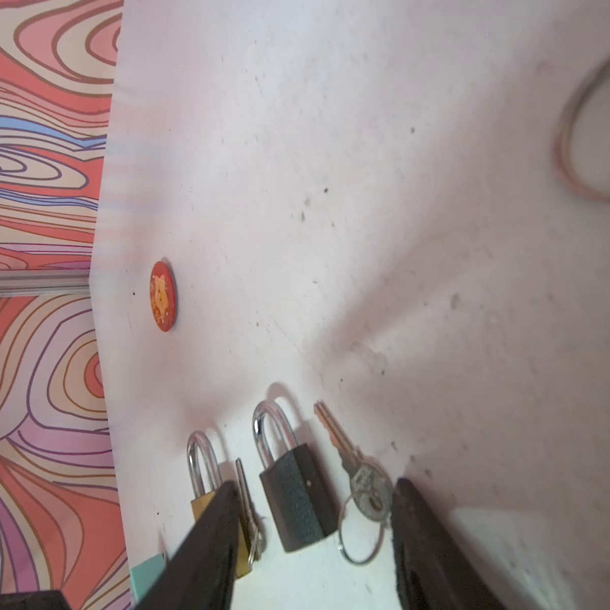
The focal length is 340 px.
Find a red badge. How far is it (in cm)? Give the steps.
Position in the image: (162, 295)
Edges: (159, 261), (167, 331)
Size in the image = sqrt((167 - 159)^2 + (331 - 261)^2) = 70 px
Physical size ≈ 4.9 cm
Distance = focal length * physical size / size in the image = 340 * 4.9 / 70 = 23.8 cm
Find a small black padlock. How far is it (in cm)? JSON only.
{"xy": [300, 502], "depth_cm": 11.8}
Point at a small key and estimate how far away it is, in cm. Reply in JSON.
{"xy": [361, 486], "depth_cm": 11.0}
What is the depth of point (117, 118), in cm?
36.0
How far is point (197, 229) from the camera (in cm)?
20.4
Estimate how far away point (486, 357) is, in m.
0.076
